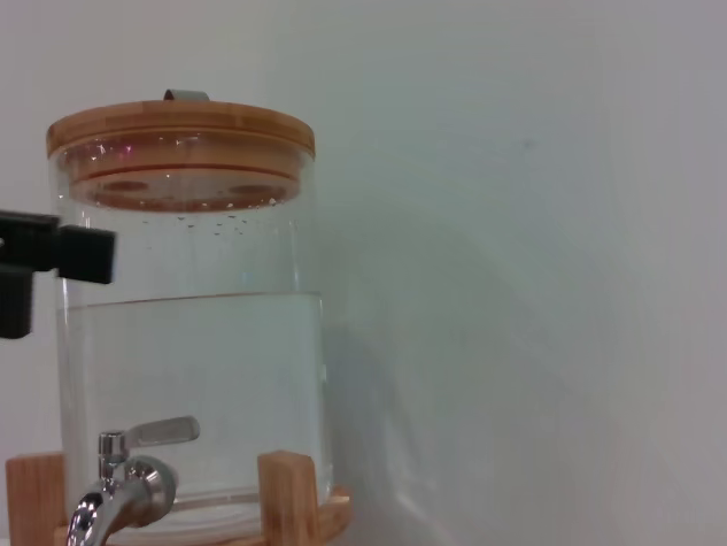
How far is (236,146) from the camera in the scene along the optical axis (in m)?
0.37

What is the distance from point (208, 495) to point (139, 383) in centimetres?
6.7

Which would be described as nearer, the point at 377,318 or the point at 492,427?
the point at 492,427

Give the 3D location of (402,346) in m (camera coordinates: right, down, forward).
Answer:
(0.028, 0.052, 0.489)

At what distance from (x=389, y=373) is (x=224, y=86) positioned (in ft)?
0.91

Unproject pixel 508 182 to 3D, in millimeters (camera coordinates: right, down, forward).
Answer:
(93, -59, 448)

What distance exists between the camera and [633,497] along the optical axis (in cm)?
40.8

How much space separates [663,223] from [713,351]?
76 mm

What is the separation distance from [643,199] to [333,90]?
9.40 inches

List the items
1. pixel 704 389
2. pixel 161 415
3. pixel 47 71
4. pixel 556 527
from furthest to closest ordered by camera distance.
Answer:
pixel 47 71 > pixel 556 527 > pixel 704 389 > pixel 161 415

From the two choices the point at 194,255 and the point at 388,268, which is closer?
the point at 194,255

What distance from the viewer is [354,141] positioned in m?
0.51

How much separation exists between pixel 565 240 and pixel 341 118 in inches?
7.56

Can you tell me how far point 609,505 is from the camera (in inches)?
16.35

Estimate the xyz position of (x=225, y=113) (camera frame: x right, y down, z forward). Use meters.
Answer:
(-0.070, -0.081, 0.357)

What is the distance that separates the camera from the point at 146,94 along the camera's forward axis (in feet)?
2.08

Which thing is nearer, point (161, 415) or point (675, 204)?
point (161, 415)

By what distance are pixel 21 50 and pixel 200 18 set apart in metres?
0.26

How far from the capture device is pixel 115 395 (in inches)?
13.96

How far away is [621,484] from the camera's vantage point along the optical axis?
412 mm

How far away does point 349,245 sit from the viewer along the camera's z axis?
1.682ft

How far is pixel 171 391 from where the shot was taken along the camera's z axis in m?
0.35

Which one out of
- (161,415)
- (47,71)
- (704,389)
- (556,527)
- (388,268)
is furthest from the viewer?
(47,71)
